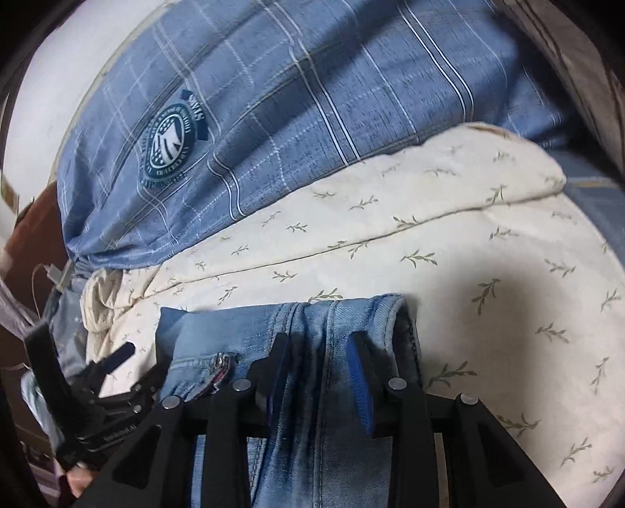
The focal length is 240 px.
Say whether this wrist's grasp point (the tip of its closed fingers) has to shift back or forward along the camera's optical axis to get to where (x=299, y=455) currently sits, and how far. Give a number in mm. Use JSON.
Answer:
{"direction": "back", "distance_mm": 40}

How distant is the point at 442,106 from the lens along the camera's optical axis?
18.8cm

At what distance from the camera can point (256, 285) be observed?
8.77 inches

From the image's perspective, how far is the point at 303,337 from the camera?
0.12 m

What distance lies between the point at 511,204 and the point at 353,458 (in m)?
0.20

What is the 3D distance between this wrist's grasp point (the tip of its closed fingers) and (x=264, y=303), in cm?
8.8

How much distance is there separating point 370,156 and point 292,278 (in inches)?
6.13

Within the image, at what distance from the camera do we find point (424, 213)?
0.16 meters

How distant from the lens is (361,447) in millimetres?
87

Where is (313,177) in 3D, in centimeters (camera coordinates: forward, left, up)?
(25.5, 0.4, 11.1)

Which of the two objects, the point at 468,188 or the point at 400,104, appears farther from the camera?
the point at 400,104

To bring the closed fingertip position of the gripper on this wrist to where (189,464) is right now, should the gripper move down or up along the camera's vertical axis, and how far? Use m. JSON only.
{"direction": "down", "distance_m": 0.021}

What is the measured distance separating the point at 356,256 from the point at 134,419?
21.8cm

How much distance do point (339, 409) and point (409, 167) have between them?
205 millimetres

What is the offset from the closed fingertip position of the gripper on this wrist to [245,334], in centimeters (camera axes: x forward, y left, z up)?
(0.0, 4.2, 0.3)

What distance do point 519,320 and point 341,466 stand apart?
118 mm

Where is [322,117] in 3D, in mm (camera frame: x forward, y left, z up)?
(233, -6, 181)

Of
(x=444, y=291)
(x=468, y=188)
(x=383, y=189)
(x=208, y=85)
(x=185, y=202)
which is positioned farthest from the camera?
(x=185, y=202)

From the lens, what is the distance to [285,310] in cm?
13.2

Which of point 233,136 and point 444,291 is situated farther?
point 233,136

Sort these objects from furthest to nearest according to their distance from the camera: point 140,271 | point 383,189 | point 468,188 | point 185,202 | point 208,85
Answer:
point 140,271 → point 185,202 → point 208,85 → point 383,189 → point 468,188

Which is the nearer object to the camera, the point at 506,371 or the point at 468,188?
the point at 506,371

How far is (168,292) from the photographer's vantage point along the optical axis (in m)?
0.31

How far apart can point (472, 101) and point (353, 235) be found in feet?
0.73

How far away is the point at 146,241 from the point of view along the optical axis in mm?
371

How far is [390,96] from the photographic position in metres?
0.20

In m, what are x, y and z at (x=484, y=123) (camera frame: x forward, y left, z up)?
(0.177, -0.188, 0.170)
